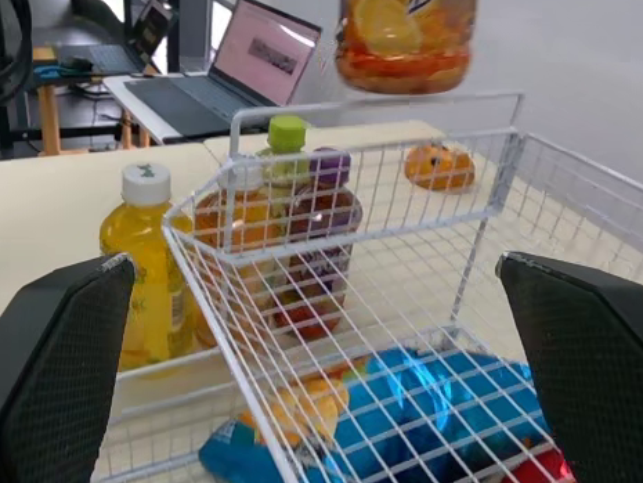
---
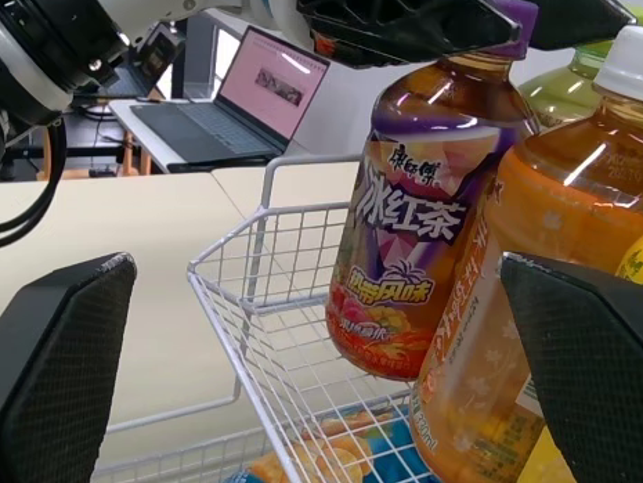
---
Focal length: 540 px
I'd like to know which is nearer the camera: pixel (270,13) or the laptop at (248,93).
Pixel (270,13)

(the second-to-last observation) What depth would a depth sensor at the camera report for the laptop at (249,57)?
119.7 cm

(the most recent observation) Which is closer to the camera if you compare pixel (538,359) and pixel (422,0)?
Pixel (538,359)

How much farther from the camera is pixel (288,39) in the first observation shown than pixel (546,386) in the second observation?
103.8 cm

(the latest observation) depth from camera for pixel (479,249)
17.3 cm

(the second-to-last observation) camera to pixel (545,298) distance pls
9.2 cm

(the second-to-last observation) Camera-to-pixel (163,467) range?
33.0 cm

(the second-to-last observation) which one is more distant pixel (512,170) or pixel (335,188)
Pixel (335,188)

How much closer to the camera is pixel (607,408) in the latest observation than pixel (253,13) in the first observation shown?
112.9 cm

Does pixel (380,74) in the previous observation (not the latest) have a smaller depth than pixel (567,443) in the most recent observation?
No

